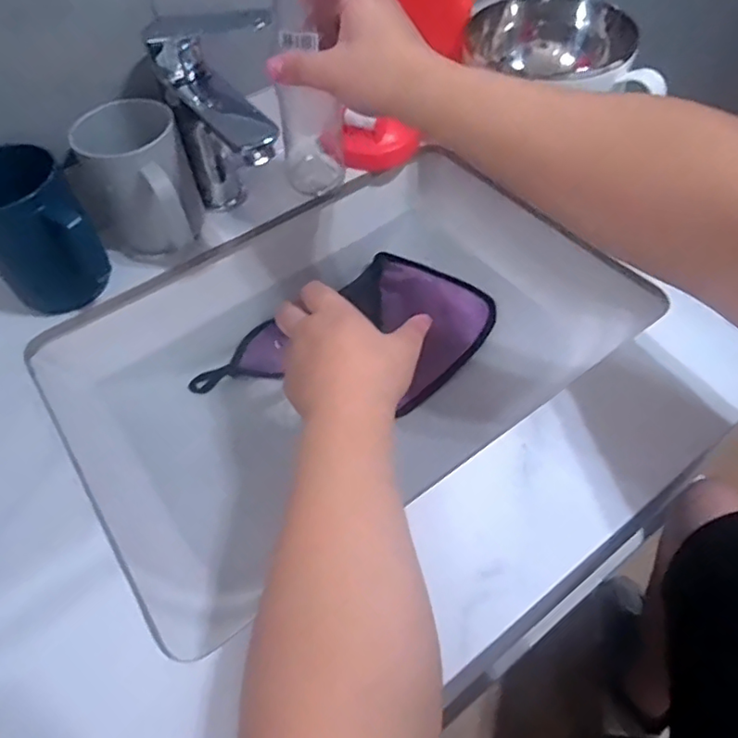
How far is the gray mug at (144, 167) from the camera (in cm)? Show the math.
Edge pixels: (111, 101), (162, 255)
True size ≈ 14.1 cm
Size in the image = √((162 - 111)² + (255 - 101)²) = 162 px
Focal length ≈ 570 px
Depth = focal length × true size / size in the image = 570 × 14.1 / 162 = 49.6 cm
